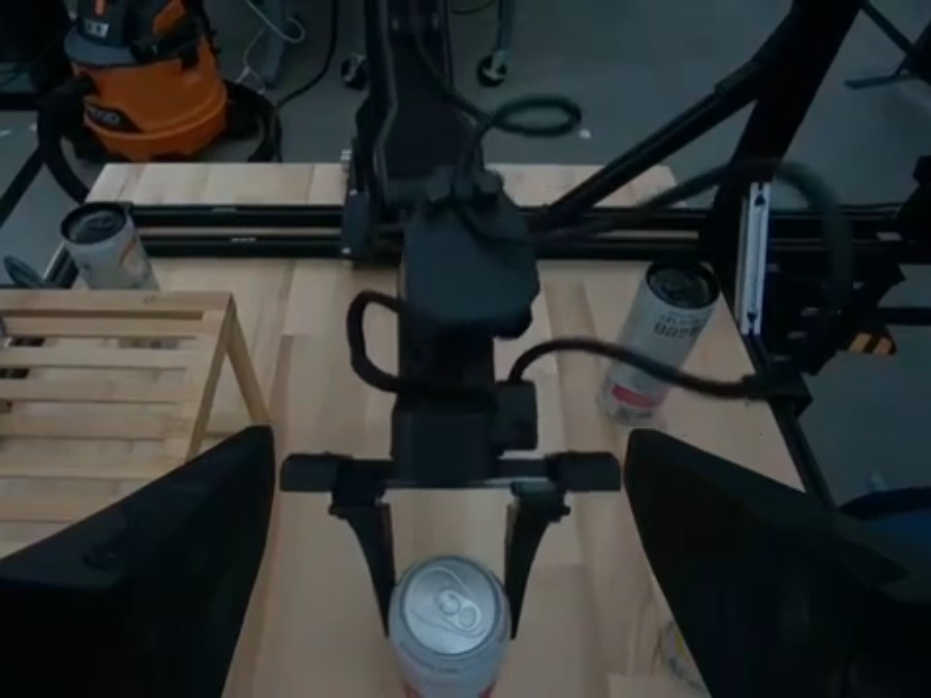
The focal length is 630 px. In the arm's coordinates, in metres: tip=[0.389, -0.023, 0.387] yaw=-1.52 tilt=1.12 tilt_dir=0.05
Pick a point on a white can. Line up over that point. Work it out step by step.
White can: pixel (449, 621)
Where the gripper would land: below the picture
Gap right in the picture ≈ 0.008 m
Gap up in the picture ≈ 0.063 m
Picture right, in the arm's axes = (cos(yaw), sin(yaw)) = (cos(-1.52), sin(-1.52)) = (0.051, -0.999)
Picture up, in the arm's axes = (-sin(yaw), cos(yaw)) = (0.999, 0.051)
Move = gap right × picture right + gap up × picture up = 0.008 × (0.051, -0.999) + 0.063 × (0.999, 0.051) = (0.063, -0.005) m
Goal = tip + move = (0.389, -0.023) + (0.063, -0.005) = (0.452, -0.028) m
Distance to move = √(0.063² + (-0.005)²) = 0.063 m
Lined up already (within 0.02 m)? 0.063 ≥ 0.02, so no
